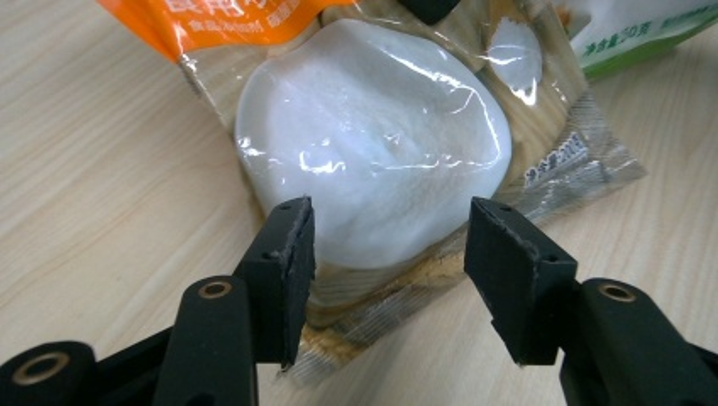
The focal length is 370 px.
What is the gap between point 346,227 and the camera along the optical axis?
100 mm

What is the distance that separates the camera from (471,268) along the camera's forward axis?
91 mm

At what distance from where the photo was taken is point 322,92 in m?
0.113

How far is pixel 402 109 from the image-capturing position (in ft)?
0.370

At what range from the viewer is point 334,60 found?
121 mm

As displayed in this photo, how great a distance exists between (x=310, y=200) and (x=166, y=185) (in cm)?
9.6

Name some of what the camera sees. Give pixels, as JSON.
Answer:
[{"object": "clear wrapper", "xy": [373, 161]}]

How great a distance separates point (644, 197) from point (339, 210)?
0.143 meters

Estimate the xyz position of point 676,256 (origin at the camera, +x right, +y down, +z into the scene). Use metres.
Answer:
(0.128, 0.022, 0.146)

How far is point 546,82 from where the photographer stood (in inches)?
4.82

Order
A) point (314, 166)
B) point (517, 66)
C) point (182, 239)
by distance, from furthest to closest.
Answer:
point (182, 239) → point (517, 66) → point (314, 166)

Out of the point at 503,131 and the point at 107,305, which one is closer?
the point at 503,131

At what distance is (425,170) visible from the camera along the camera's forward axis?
0.339ft

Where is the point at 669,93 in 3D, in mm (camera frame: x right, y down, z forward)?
(162, -56, 188)

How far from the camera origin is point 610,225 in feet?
0.498

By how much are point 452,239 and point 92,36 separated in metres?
0.219

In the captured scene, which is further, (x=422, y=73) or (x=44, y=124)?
(x=44, y=124)
